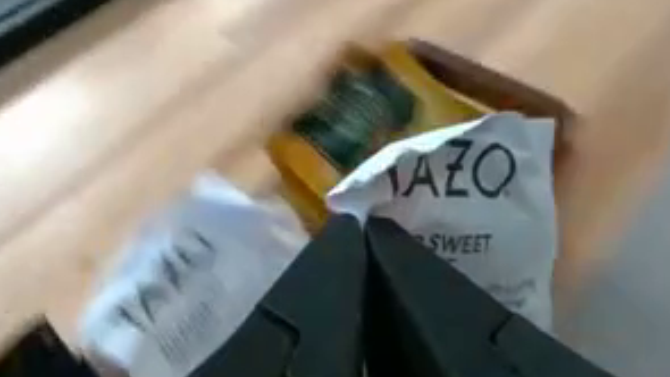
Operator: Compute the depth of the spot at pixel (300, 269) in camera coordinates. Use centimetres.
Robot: 8.7cm
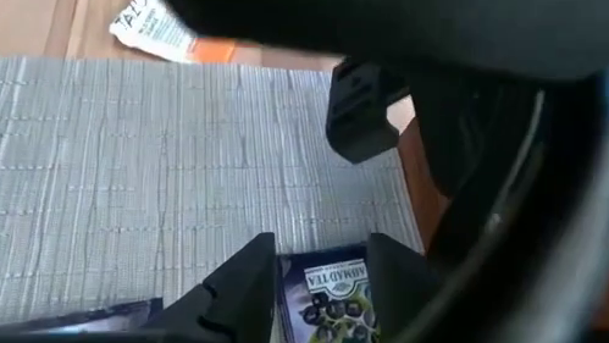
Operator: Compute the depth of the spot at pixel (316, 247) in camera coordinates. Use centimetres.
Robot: 21.0cm
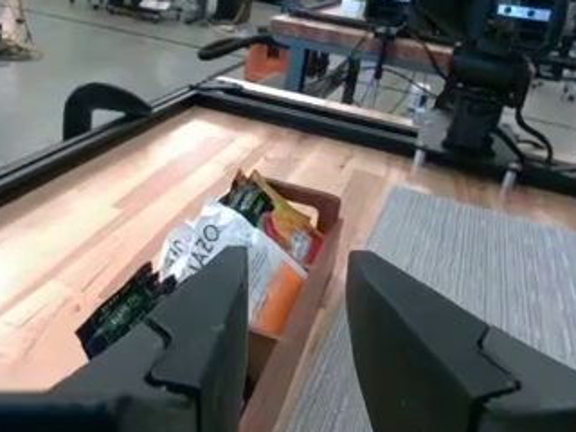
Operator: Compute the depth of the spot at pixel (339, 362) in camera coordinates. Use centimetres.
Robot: 36.6cm
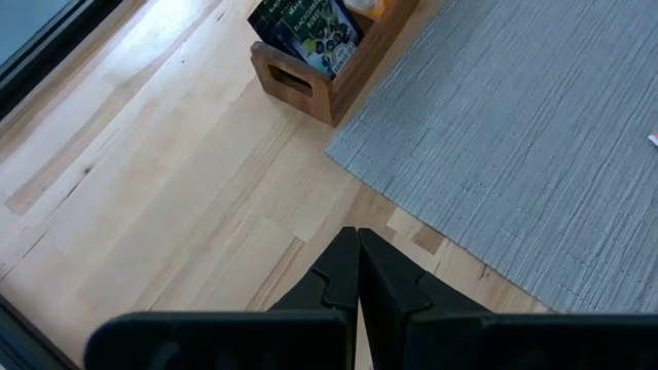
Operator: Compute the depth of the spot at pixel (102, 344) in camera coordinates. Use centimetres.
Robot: 3.5cm
